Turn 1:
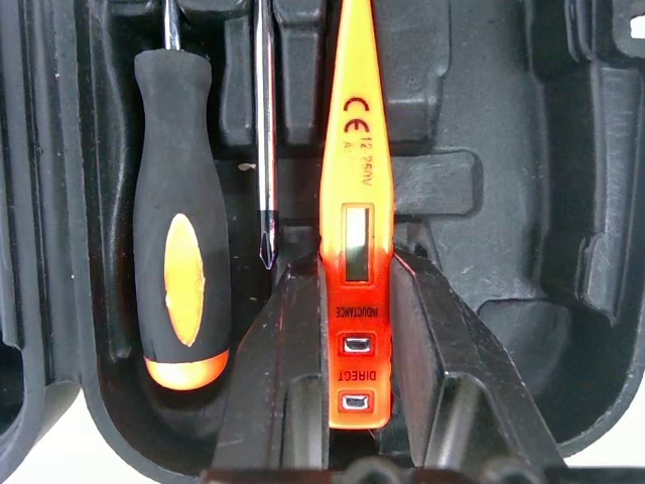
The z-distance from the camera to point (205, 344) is 3.8 in.
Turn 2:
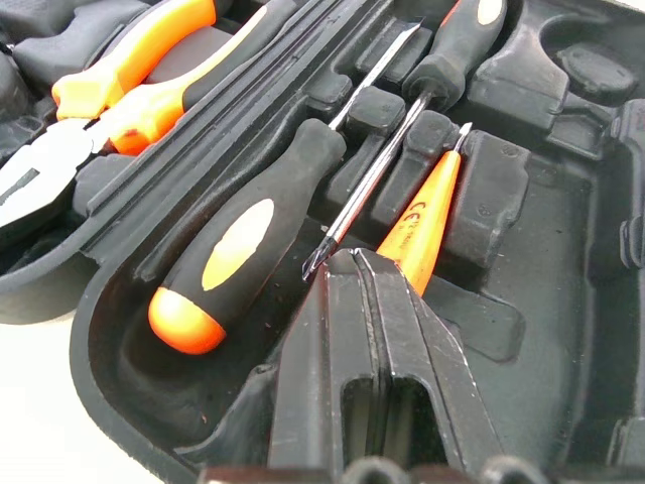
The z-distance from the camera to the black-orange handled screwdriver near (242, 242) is 4.1 in.
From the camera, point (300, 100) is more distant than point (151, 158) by 1.1 in.
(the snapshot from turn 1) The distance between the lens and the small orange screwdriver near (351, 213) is 3.6 in.
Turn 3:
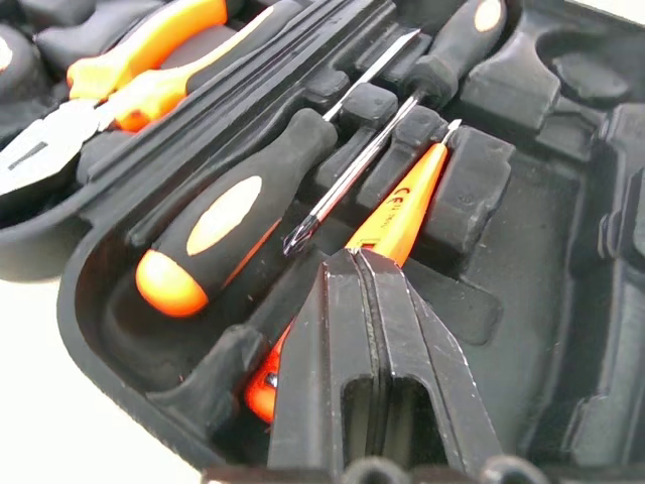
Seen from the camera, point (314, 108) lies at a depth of 6.0 in.
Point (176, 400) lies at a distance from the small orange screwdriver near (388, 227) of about 2.8 in.
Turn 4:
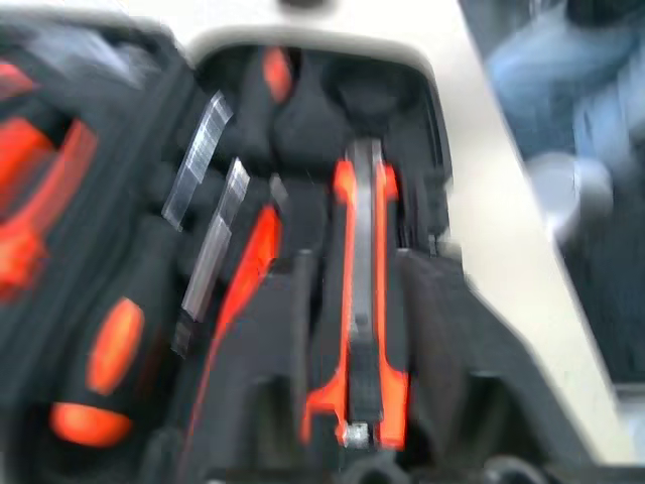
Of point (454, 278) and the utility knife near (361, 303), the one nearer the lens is point (454, 278).
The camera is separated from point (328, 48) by 9.2 in.
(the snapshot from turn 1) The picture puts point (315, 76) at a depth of 3.9 in.
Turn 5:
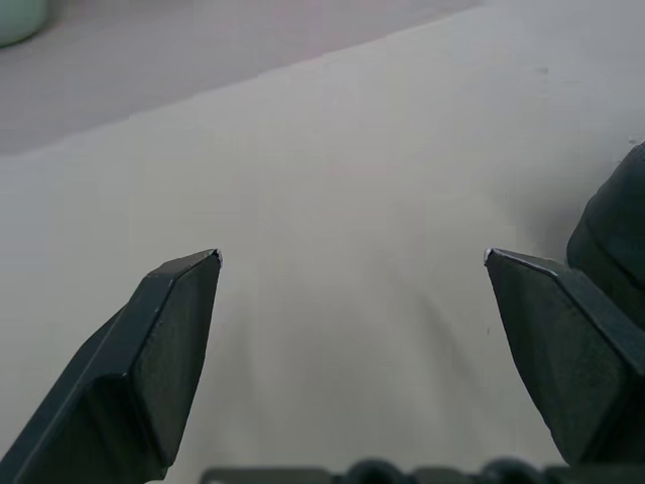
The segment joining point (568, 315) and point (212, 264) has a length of 3.0 in.
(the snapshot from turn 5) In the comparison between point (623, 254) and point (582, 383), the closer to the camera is point (582, 383).
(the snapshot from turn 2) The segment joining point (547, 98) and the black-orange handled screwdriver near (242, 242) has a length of 5.1 in.
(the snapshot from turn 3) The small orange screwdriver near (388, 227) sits 4.5 in from the camera.
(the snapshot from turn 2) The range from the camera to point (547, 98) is 5.9 in.
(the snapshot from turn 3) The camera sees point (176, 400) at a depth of 3.4 in.
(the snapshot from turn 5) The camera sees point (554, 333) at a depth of 2.9 in.
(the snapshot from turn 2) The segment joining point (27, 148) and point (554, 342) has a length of 6.7 in.
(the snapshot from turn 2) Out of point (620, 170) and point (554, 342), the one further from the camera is point (620, 170).
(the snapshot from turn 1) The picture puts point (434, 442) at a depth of 2.5 in.
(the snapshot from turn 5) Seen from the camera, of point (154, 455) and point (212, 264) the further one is point (212, 264).
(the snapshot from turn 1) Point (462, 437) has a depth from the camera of 2.4 in.
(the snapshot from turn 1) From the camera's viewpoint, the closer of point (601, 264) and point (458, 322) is point (458, 322).
